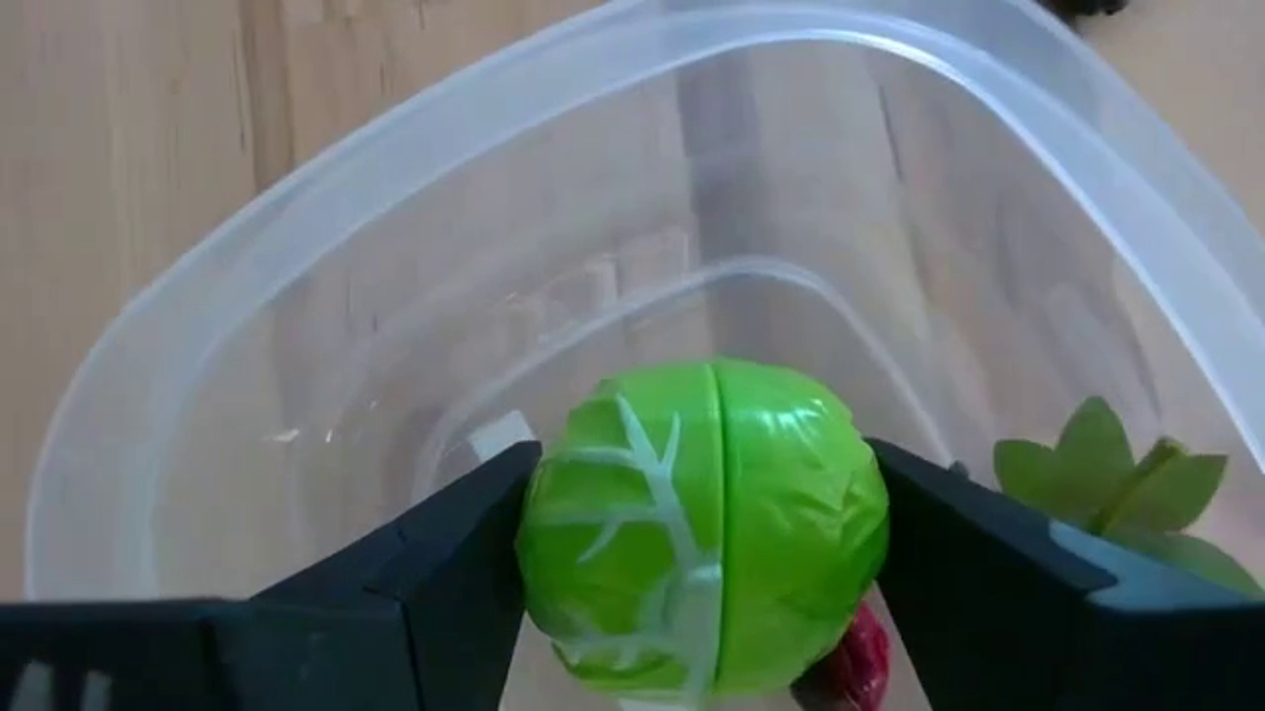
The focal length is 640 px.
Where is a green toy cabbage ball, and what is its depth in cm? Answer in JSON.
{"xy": [704, 530], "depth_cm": 7.5}
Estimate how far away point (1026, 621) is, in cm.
6.4
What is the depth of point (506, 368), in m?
0.134
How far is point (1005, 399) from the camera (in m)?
0.127
